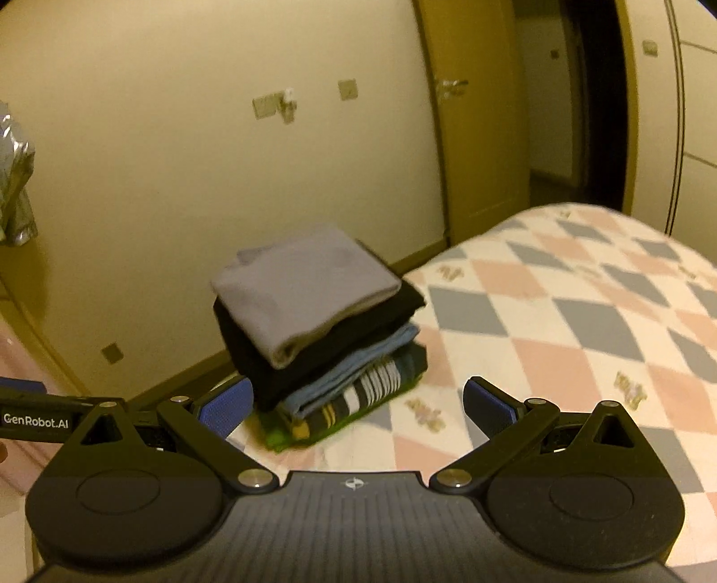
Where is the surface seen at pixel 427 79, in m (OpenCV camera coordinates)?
(0.357, -1.142, 1.417)

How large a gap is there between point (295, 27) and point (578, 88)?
8.361 ft

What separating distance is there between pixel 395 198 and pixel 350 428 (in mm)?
1384

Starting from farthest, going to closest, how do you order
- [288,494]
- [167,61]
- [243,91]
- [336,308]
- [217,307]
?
[243,91]
[167,61]
[217,307]
[336,308]
[288,494]

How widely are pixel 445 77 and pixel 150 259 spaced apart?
1.59 m

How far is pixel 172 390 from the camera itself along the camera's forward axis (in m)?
1.41

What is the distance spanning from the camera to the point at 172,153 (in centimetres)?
102.2

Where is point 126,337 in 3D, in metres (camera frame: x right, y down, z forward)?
(-0.996, 0.146, 1.199)

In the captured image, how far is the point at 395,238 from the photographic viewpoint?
1767 mm

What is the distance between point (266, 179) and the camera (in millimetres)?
1274

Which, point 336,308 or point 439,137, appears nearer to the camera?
point 336,308

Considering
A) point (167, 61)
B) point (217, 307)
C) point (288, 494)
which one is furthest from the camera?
point (167, 61)

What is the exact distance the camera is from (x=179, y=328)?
1331mm

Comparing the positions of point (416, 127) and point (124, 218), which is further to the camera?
point (416, 127)

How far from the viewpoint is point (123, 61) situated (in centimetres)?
74.3

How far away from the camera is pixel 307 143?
1.29m

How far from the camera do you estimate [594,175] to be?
2502mm

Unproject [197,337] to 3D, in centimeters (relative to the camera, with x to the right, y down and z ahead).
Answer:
(-72.3, 15.0, 140.2)

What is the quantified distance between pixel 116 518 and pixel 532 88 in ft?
11.37

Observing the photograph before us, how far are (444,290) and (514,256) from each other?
21.5 centimetres

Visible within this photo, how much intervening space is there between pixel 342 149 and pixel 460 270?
920 millimetres

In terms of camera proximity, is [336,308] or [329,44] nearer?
[336,308]

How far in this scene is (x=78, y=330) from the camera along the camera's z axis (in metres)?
1.05
